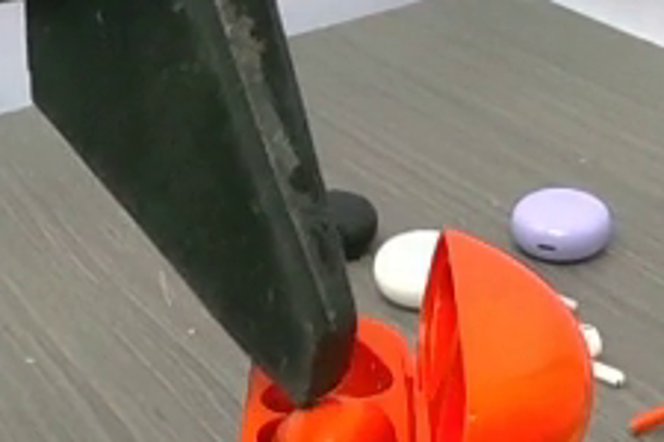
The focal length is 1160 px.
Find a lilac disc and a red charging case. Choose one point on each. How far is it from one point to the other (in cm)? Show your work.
Lilac disc: pixel (559, 225), depth ≈ 55.8 cm
Red charging case: pixel (455, 437), depth ≈ 11.8 cm
Offset across the image ≈ 12.2 cm
Depth offset = 55.8 - 11.8 = 44.0 cm
Total distance = sqrt(offset across the image^2 + depth offset^2) = sqrt(12.2^2 + 44.0^2) = 45.7 cm
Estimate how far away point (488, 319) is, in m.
0.124
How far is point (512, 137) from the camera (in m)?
0.678
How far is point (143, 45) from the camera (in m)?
0.129
